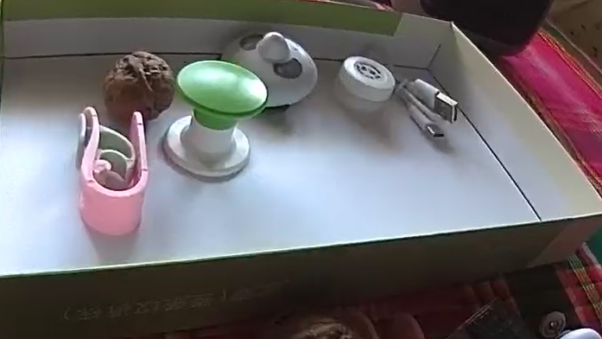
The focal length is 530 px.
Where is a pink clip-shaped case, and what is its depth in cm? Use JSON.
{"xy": [110, 159], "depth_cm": 17.0}
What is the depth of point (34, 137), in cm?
18.4
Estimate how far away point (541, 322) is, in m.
0.20
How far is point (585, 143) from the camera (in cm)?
32.0
